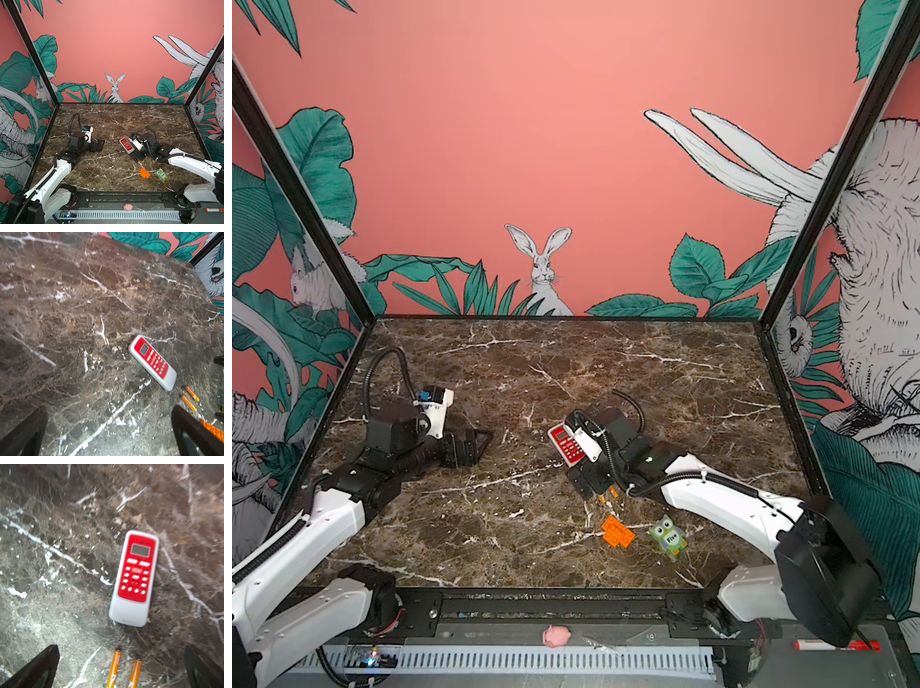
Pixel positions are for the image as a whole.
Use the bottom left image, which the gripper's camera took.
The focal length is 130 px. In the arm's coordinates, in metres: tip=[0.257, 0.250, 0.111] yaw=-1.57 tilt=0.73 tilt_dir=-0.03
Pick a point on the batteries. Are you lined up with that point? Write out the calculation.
Batteries: pixel (114, 670)
Where the gripper would land if it went straight down: (117, 634)
Offset right in the image ≈ -0.003 m
Offset up in the image ≈ -0.040 m
Image right, in the arm's axes = (cos(yaw), sin(yaw)) = (cos(-1.57), sin(-1.57)) = (0.001, -1.000)
Image up, in the arm's axes = (-sin(yaw), cos(yaw)) = (1.000, 0.001)
Move = offset right × image right + offset up × image up = -0.003 × (0.001, -1.000) + (-0.040) × (1.000, 0.001) = (-0.040, 0.003) m
Target = tip + move = (0.257, 0.250) + (-0.040, 0.003) = (0.217, 0.253) m
Distance to move = √((-0.040)² + 0.003²) = 0.040 m
Lined up (within 0.02 m)? 0.040 ≥ 0.02, so no
